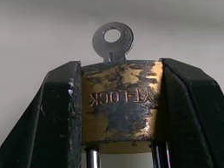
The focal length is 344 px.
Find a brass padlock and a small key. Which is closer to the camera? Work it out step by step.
Brass padlock: pixel (121, 116), depth ~ 8.3 cm
Small key: pixel (112, 41), depth ~ 10.5 cm
Depths: 8.3 < 10.5
Closer: brass padlock
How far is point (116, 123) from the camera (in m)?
0.08
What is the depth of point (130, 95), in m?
0.09
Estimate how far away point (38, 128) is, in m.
0.07
